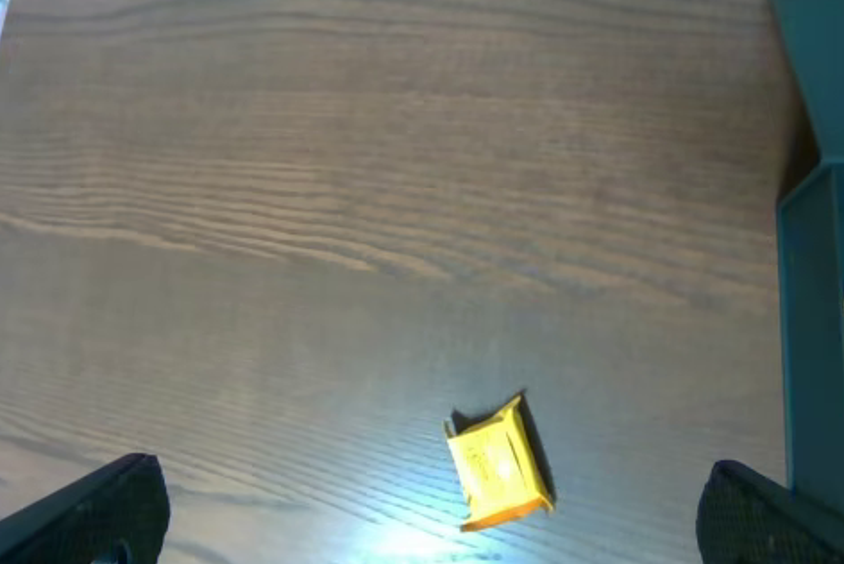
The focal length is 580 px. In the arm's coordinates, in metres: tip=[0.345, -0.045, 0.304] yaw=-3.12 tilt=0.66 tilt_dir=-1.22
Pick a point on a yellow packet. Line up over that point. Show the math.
Yellow packet: at (501, 480)
Spot straight below the gripper: (539, 406)
Offset right in the picture ≈ -0.022 m
Offset up in the picture ≈ -0.046 m
Picture right, in the arm's axes = (cos(yaw), sin(yaw)) = (cos(-3.12), sin(-3.12)) = (-1.000, -0.022)
Picture up, in the arm's axes = (-sin(yaw), cos(yaw)) = (0.022, -1.000)
Move = offset right × picture right + offset up × picture up = -0.022 × (-1.000, -0.022) + (-0.046) × (0.022, -1.000) = (0.021, 0.046) m
New position = tip + move = (0.345, -0.045) + (0.021, 0.046) = (0.366, 0.001) m
Length of the move = √(0.021² + 0.046²) = 0.051 m
Already lined up (within 0.02 m)? 0.051 ≥ 0.02, so no
